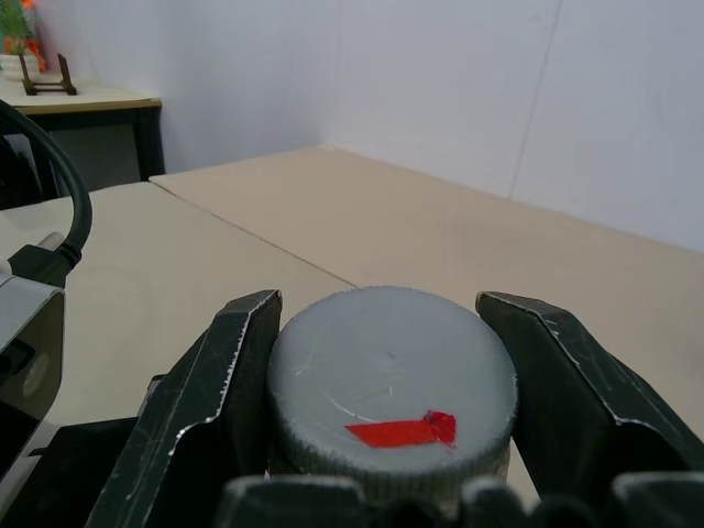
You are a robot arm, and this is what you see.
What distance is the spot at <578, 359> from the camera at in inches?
2.5 inches
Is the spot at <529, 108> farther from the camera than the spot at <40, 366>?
yes
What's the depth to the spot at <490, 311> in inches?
3.7 inches
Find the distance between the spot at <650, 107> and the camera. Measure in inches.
21.1 inches
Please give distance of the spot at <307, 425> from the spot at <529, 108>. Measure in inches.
26.1 inches
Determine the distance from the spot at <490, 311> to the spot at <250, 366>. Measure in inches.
2.1 inches
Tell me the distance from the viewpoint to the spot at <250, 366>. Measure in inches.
2.7 inches
